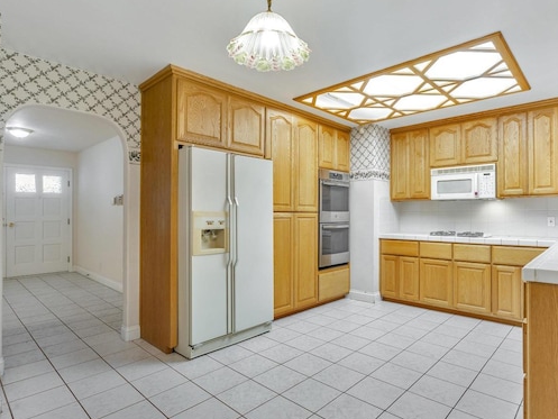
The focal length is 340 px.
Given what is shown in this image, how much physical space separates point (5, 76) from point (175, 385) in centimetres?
259

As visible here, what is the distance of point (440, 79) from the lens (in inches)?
112

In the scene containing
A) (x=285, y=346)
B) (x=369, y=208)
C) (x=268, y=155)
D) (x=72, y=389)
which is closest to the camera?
(x=72, y=389)

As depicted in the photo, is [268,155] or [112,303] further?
[112,303]

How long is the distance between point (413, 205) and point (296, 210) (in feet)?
6.21

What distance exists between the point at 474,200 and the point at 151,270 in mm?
3832

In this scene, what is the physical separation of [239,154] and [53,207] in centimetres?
536

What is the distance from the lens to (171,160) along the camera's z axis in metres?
2.88

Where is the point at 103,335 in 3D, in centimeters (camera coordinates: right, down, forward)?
(-169, 122, 346)

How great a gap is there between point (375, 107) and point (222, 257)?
7.62 feet

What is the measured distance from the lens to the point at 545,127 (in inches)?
133

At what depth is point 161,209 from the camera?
9.98ft

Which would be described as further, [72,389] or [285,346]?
[285,346]

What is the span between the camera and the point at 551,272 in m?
1.42

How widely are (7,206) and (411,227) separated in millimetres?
6889

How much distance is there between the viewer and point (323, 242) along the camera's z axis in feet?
13.8

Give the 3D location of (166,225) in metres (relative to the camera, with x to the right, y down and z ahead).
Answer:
(-0.94, 0.13, 2.96)

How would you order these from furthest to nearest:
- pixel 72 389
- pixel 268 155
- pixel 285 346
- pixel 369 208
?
pixel 369 208
pixel 268 155
pixel 285 346
pixel 72 389

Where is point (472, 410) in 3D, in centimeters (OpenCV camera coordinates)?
(117, 121, 198)

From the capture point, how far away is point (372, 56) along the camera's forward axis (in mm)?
2505

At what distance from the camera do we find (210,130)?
3.11 meters

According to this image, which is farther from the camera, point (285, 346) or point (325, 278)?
point (325, 278)

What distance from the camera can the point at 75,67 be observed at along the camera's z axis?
2981 millimetres
